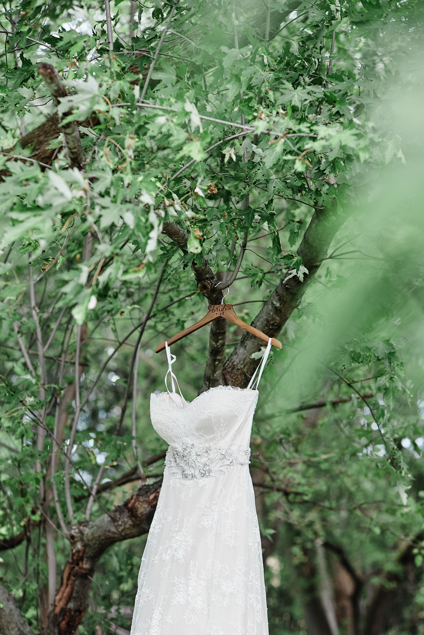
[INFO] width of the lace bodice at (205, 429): 32 cm.
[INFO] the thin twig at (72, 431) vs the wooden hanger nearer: The wooden hanger.
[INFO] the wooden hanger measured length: 44 cm.
